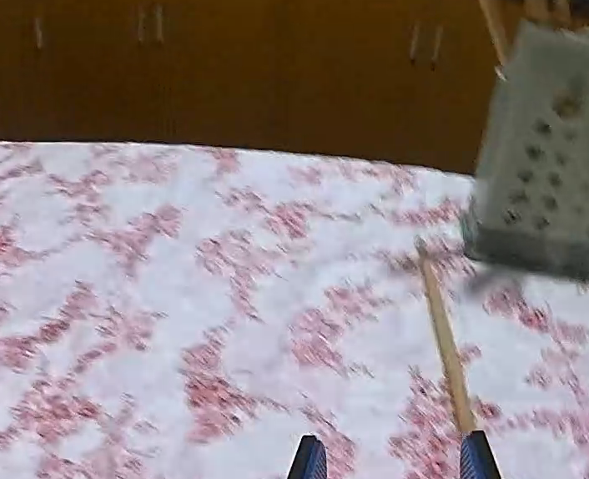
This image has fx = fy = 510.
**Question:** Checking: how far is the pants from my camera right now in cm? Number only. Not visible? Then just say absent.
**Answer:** absent

**Question:** Estimate how far from the lens the grey perforated utensil holder is. (in cm) Number only. Not visible? Then just say absent.
**Answer:** 24.7

**Question:** Find the table and give the pixel. Not visible? Then just say absent.
**Answer:** (62,295)

